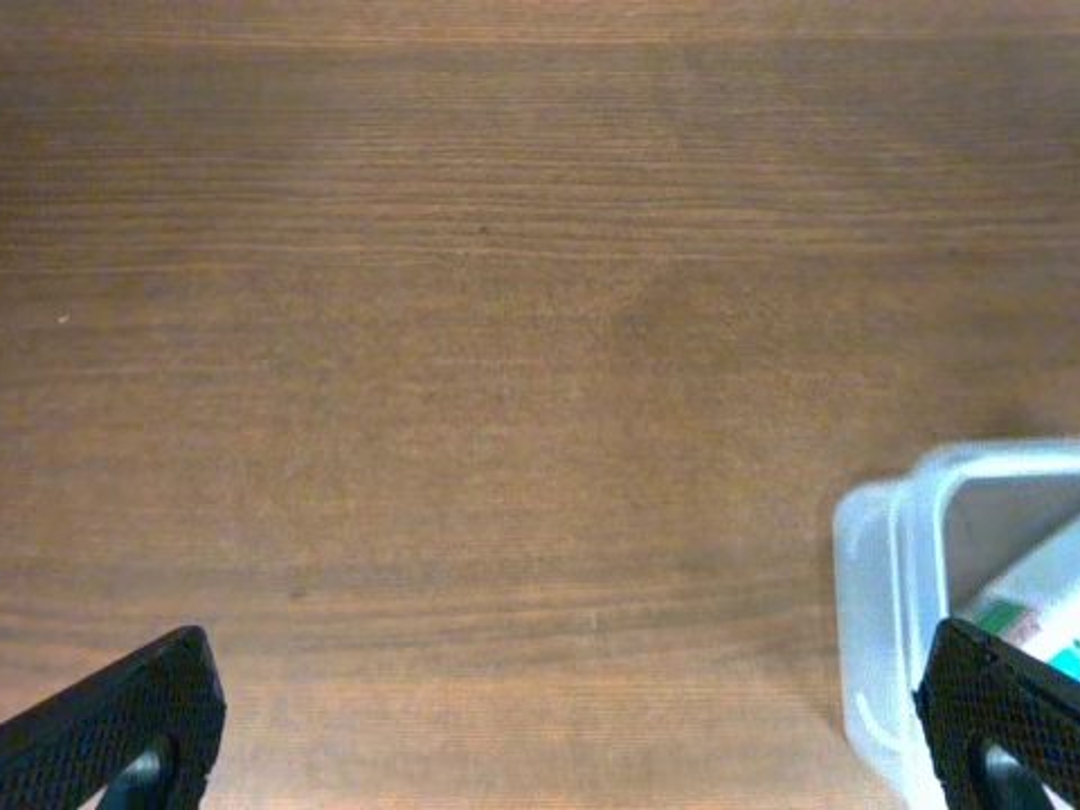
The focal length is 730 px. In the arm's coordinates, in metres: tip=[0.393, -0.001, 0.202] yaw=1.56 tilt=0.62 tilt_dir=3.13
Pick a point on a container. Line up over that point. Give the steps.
Container: at (939, 561)
Spot straight below the gripper: (575, 572)
Gap right in the image: about 0.107 m
Gap up in the image: about 0.009 m
Image right, in the arm's axes = (cos(yaw), sin(yaw)) = (cos(1.56), sin(1.56)) = (0.011, 1.000)
Image up, in the arm's axes = (-sin(yaw), cos(yaw)) = (-1.000, 0.011)
Move = gap right * image right + gap up * image up = 0.107 * (0.011, 1.000) + 0.009 * (-1.000, 0.011) = (-0.008, 0.107) m
Goal = tip + move = (0.393, -0.001) + (-0.008, 0.107) = (0.385, 0.106) m
Distance to move = sqrt((-0.008)^2 + 0.107^2) = 0.107 m
Lined up already (within 0.02 m)? 0.107 >= 0.02, so no
